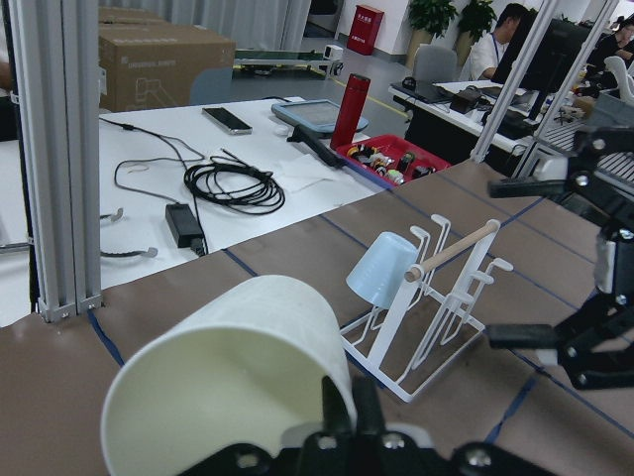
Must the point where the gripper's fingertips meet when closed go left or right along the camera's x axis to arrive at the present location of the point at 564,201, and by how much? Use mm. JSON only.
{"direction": "right", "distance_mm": 114}

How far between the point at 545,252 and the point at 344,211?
47.3 cm

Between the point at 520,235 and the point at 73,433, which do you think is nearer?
the point at 73,433

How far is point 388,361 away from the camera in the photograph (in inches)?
25.28

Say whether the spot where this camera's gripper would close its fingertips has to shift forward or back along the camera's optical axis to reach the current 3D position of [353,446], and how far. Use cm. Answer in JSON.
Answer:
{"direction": "back", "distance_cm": 3.6}

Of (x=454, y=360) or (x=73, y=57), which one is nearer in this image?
(x=73, y=57)

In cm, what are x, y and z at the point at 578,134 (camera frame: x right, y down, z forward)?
(13.2, -5.4, 23.5)

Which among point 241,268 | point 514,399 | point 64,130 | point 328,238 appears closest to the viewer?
point 64,130

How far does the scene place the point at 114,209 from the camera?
89.1cm

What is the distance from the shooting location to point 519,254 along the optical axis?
99.6 cm

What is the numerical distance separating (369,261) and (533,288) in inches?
18.30

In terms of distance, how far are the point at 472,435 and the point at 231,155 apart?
0.88 meters

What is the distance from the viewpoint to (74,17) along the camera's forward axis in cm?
38.6

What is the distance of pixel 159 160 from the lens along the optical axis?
108.8 centimetres

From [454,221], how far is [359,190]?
10.95 inches

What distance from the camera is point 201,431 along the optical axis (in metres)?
0.17

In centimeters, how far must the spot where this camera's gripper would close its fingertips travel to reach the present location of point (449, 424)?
48.0

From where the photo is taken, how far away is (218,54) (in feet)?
10.07

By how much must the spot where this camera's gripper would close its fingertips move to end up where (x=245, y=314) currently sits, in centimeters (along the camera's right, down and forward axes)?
(-3.6, -3.3, -1.2)

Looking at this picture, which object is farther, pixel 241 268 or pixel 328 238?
pixel 328 238

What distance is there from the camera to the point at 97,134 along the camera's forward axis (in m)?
0.46

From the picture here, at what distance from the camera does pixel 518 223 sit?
1123 mm

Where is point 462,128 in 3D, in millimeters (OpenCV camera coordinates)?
(606, -474, 1954)

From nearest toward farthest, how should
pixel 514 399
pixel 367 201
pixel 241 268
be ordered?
pixel 514 399 → pixel 241 268 → pixel 367 201

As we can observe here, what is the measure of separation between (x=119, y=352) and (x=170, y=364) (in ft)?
1.38

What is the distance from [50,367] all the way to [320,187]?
784mm

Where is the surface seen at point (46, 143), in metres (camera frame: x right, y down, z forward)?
(-0.253, -0.090, 0.425)
